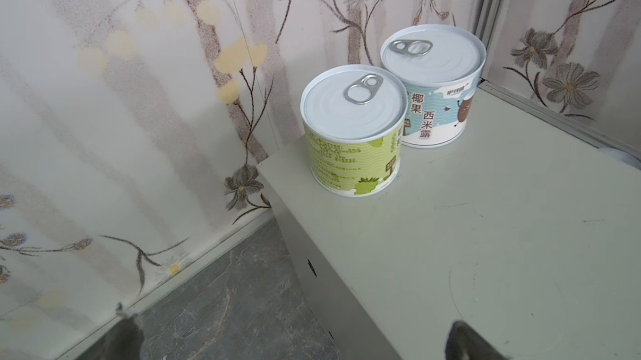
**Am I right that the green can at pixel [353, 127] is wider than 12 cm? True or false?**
false

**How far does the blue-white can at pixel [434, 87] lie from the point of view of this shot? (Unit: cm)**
About 22.2 cm.

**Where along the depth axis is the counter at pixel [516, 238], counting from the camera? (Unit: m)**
It's 0.206 m away.

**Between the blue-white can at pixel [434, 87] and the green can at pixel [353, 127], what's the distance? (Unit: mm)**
Estimated: 66 mm.

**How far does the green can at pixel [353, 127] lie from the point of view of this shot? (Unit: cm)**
I'd say 21.0 cm.

